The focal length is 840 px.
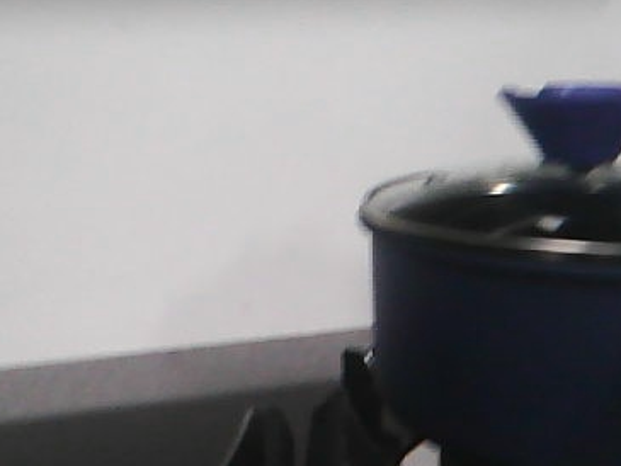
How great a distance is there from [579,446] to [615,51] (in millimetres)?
422

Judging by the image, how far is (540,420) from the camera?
0.279 m

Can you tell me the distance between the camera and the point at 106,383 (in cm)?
53.5

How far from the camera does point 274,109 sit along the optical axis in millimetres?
566

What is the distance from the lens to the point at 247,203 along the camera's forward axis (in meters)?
0.576

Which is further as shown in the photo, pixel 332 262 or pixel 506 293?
pixel 332 262

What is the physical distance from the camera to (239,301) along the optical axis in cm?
59.1

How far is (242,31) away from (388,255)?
0.941 ft

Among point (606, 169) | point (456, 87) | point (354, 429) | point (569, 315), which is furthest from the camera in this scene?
point (456, 87)

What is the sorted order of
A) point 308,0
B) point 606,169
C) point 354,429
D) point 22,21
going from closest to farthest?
point 354,429 → point 606,169 → point 22,21 → point 308,0

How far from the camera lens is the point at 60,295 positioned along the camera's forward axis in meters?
0.558

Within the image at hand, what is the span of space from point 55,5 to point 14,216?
0.443 feet

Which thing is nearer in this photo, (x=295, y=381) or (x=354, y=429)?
(x=354, y=429)

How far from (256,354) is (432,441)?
0.277 m

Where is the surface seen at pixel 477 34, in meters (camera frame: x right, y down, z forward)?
(0.117, -0.140, 0.592)

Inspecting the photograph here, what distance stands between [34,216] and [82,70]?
0.099 m

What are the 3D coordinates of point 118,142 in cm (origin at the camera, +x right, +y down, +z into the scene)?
(-12.5, -5.9, 54.3)

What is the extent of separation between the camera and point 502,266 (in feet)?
0.876

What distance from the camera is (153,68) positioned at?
0.539 m

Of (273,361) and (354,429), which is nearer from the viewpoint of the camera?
(354,429)

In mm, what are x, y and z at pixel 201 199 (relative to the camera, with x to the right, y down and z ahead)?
(-74, -23, 567)

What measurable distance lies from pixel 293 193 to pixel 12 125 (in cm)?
18.8

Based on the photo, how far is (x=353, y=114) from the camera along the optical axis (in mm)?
580
